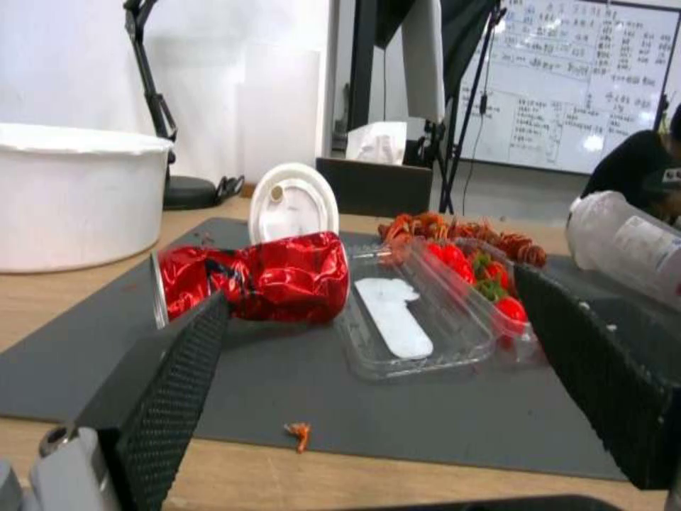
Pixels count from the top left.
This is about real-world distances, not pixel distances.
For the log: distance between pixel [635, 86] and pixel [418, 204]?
~265.0 cm
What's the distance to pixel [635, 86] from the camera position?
~235.0 cm
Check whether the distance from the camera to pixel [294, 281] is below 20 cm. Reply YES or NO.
NO
